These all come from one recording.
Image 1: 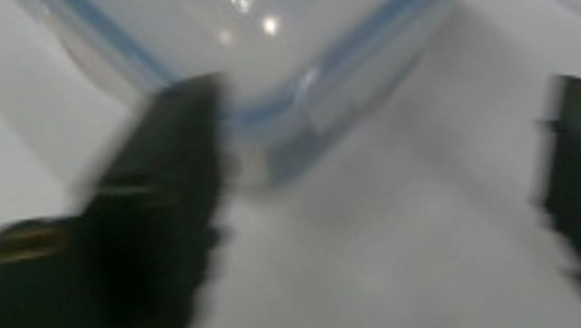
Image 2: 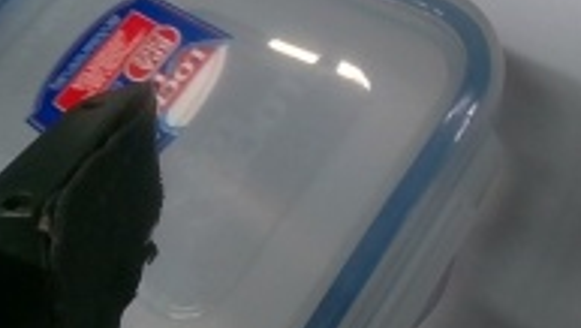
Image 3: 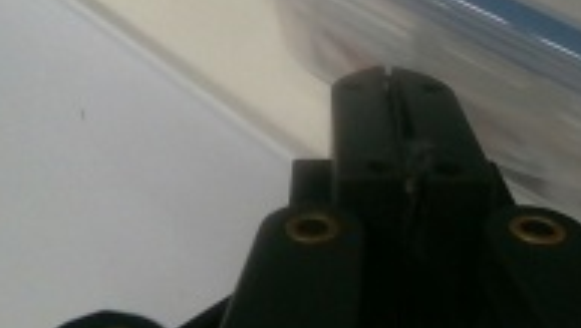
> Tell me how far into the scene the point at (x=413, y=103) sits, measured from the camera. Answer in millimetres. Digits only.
84
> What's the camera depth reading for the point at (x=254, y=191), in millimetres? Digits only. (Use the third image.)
150
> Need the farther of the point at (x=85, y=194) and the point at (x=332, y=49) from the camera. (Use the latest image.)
point at (x=85, y=194)
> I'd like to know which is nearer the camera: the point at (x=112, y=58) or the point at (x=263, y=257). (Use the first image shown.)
point at (x=112, y=58)
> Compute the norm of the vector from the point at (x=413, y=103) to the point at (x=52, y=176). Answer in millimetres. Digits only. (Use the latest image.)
105
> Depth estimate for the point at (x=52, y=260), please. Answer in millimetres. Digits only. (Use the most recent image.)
148
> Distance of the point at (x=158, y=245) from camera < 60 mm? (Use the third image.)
nope
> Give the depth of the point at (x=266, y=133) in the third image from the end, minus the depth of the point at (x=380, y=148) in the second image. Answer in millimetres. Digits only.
35
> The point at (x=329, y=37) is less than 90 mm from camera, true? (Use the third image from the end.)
nope
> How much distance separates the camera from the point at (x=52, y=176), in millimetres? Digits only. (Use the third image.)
159
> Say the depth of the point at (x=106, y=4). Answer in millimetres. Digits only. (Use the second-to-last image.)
144
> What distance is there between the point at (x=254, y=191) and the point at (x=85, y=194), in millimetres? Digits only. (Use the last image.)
40
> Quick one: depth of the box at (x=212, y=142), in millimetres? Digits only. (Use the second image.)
118
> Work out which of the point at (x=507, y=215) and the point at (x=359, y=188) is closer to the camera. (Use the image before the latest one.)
point at (x=359, y=188)
